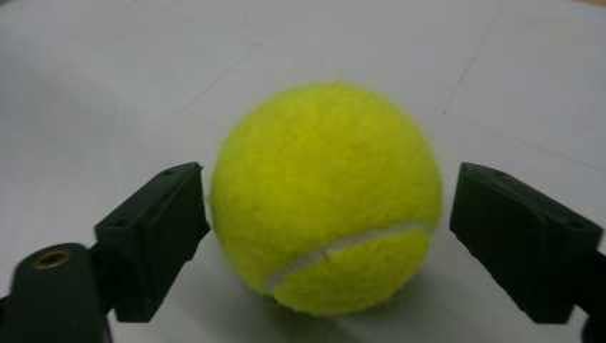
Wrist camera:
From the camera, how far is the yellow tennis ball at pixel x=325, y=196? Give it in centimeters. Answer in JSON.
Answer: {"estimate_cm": 6.9}
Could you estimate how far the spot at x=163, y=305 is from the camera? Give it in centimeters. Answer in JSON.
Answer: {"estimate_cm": 11.3}
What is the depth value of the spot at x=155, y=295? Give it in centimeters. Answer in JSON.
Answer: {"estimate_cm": 6.6}
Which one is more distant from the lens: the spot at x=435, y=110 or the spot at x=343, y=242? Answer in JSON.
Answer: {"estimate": "spot at x=435, y=110"}
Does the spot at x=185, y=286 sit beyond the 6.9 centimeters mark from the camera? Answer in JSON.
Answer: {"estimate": true}
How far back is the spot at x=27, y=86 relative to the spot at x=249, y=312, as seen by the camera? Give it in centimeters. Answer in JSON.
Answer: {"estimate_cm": 7.4}
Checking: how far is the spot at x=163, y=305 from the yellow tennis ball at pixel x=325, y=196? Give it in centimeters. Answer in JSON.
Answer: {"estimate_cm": 8.3}
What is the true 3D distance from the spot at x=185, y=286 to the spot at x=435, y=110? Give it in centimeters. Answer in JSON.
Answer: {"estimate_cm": 14.5}
